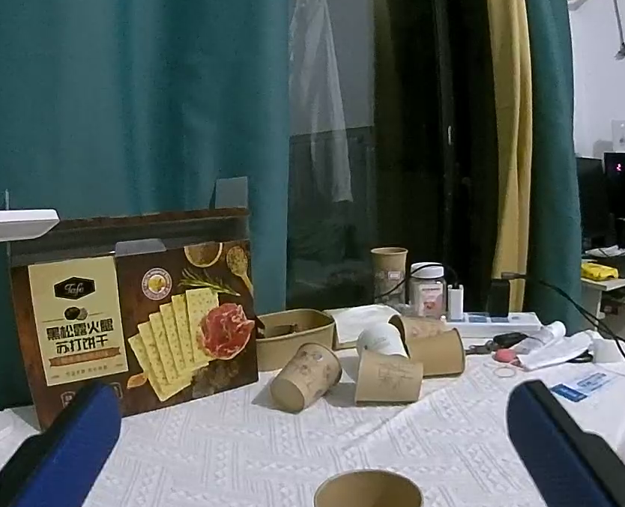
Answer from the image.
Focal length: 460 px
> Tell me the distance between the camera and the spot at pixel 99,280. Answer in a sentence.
In this image, the depth of the spot at pixel 99,280 is roughly 0.510 m.
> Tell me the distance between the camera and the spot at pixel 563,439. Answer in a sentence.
In this image, the depth of the spot at pixel 563,439 is roughly 0.081 m.
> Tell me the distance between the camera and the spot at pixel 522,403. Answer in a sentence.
In this image, the depth of the spot at pixel 522,403 is roughly 0.100 m.
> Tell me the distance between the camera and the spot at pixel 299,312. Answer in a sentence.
In this image, the depth of the spot at pixel 299,312 is roughly 0.831 m.
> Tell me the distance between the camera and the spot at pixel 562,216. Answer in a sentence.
In this image, the depth of the spot at pixel 562,216 is roughly 1.160 m.
